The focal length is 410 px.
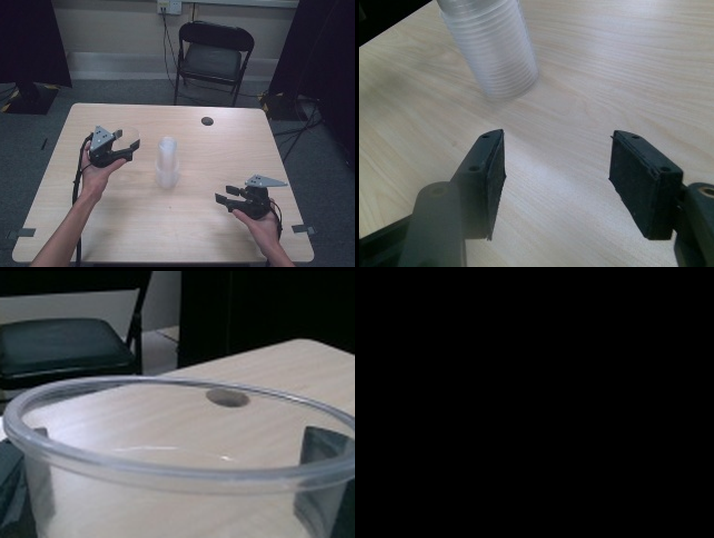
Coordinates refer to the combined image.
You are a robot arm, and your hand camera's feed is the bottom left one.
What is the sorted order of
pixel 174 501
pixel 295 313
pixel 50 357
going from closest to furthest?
pixel 174 501
pixel 50 357
pixel 295 313

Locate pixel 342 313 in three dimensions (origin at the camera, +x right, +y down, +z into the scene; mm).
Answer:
(429, -236, 1140)

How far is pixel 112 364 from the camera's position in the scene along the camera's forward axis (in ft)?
3.616

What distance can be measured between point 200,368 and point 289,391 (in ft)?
0.368

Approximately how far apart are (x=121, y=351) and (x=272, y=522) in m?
1.107

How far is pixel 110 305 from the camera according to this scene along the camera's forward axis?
156.2cm

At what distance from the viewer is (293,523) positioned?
6.4cm

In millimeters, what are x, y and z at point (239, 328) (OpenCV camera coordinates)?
(217, -271, 1531)

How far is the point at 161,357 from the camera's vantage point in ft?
6.292

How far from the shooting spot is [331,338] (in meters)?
1.187

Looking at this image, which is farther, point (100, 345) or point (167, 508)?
point (100, 345)

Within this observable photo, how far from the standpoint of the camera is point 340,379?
53.8 cm

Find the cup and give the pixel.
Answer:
[178,516]

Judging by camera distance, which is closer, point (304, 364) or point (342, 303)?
point (304, 364)

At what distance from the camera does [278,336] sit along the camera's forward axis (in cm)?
136.5

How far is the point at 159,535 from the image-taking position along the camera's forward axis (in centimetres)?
5.9

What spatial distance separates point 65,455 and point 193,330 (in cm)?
146.1

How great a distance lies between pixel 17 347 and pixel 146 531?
1.137 m
